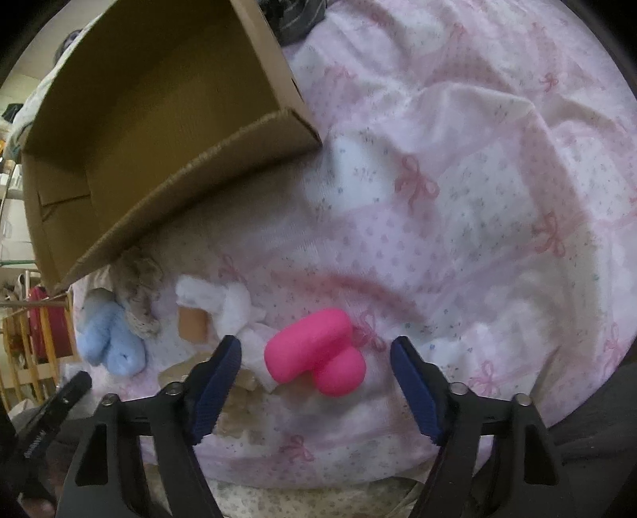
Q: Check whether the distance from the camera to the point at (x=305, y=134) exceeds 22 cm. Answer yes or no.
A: No
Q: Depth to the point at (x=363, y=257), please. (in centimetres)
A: 11.7 cm
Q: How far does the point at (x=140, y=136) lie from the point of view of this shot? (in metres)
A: 0.164 m
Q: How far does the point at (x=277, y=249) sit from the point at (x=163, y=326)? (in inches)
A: 5.1 in
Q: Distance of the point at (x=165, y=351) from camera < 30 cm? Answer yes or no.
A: Yes
